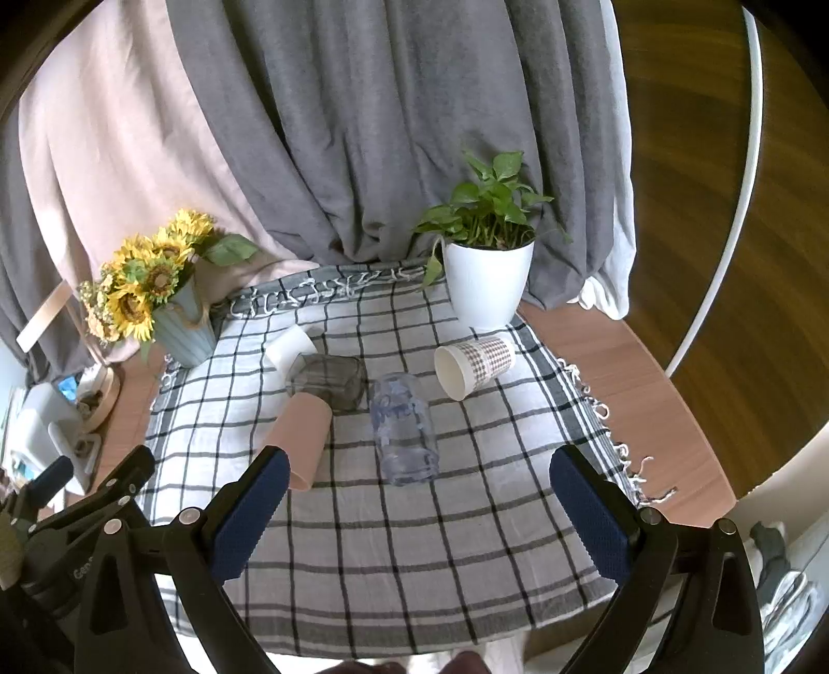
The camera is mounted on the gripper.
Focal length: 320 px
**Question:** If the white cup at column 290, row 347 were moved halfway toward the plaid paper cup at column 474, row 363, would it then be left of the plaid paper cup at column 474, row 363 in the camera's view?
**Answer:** yes

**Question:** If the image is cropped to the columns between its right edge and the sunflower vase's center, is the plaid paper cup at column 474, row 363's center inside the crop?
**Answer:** yes

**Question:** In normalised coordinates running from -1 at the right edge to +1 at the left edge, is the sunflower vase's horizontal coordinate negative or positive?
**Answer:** positive

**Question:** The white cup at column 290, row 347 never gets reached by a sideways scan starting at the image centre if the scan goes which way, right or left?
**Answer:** right

